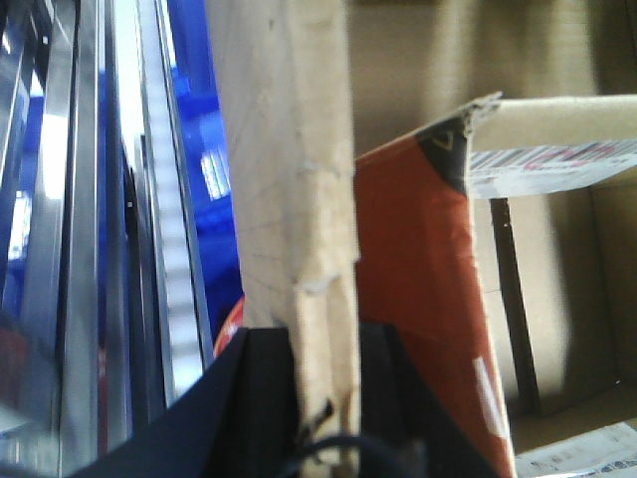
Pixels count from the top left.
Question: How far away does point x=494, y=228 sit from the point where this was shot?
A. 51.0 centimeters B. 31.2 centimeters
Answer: B

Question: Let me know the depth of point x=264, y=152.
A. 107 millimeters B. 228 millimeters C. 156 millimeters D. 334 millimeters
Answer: A

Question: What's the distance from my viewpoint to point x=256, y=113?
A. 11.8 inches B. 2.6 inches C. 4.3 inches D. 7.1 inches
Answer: C

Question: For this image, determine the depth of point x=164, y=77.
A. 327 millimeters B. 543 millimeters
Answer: B

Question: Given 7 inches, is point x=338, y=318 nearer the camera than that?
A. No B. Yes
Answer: B

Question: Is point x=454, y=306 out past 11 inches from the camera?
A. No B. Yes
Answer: A

